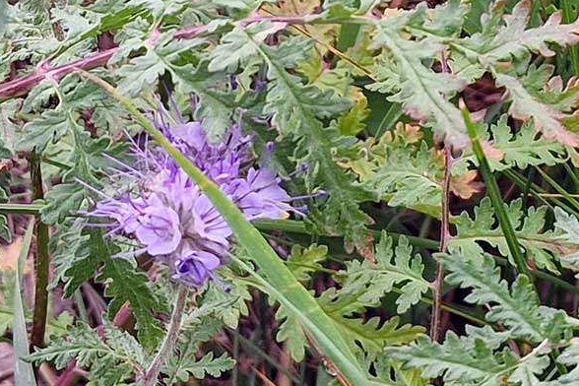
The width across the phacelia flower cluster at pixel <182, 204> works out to 3.8 cm.
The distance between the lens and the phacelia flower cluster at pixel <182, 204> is 34.3 cm.
